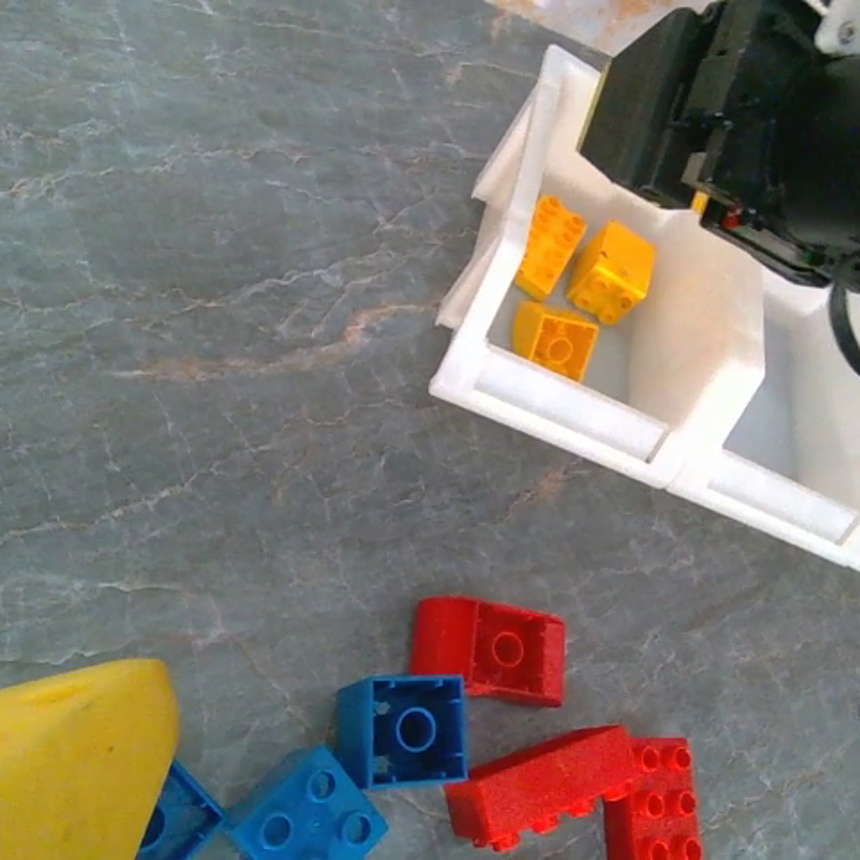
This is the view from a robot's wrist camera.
width of the red lego at column 507, row 649 less than 0.08 m? Answer in JSON. Answer: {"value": true}
The blue brick at column 400, row 724 doesn't move, so does the yellow lego at column 556, row 339 have to travel farther from the camera or closer to the camera to get to it? Answer in JSON. Answer: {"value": "closer"}
Using the yellow lego at column 556, row 339 as the origin, is the blue brick at column 400, row 724 up or down along the image's vertical axis? Answer in JSON. Answer: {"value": "down"}
which direction does the blue brick at column 400, row 724 need to be dragged to reach the yellow lego at column 556, row 339, right or left? Answer in JSON. Answer: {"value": "right"}
